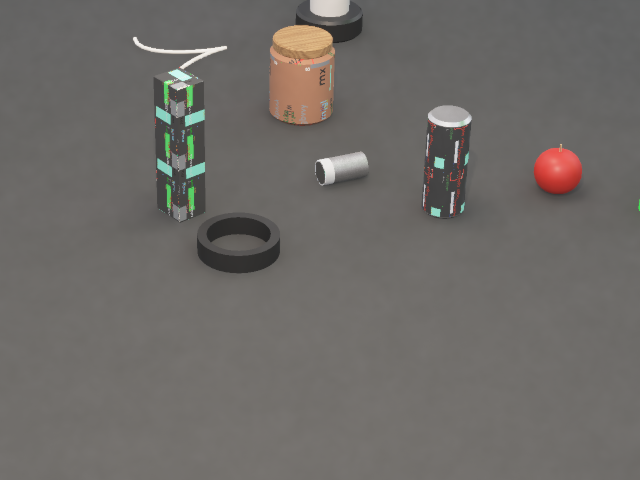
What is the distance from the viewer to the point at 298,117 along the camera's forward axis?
217.1 centimetres

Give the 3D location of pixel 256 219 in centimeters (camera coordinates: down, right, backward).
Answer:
(-2.5, -7.6, -192.4)

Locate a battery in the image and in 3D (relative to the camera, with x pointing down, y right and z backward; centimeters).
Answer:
[341,168], at (-9.1, 2.7, -203.4)

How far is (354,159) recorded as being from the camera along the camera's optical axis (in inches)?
80.45

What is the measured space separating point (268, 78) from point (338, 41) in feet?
0.53

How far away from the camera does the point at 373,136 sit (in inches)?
85.19

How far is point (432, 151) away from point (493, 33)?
57.6 centimetres

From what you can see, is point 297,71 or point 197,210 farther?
point 297,71

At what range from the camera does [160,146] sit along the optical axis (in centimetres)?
193.3

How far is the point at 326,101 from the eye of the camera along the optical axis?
7.141 ft

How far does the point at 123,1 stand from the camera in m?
2.53

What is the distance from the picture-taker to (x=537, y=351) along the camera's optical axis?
1750mm

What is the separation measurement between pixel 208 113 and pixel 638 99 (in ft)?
2.00

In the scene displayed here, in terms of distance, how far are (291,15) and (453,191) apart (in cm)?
64.4

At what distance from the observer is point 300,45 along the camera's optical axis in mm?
2134

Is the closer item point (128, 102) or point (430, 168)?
point (430, 168)

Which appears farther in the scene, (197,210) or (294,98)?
(294,98)

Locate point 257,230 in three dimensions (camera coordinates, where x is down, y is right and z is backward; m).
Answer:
(-0.011, -0.075, -1.930)
